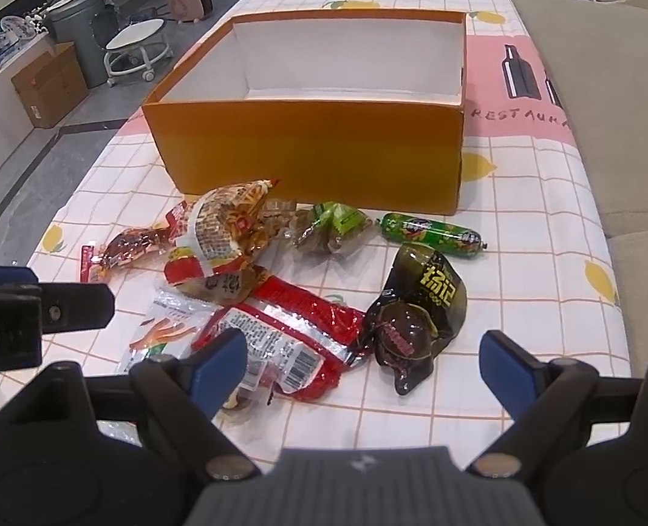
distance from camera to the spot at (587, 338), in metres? The spot at (587, 338) sits about 0.298 m away.
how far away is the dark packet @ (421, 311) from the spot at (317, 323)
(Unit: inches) approx 2.9 in
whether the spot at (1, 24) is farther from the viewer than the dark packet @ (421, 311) Yep
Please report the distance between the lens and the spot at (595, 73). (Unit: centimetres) Estimated at 53.5 cm.
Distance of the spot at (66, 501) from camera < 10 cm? Yep
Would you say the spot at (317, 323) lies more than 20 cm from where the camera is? Yep
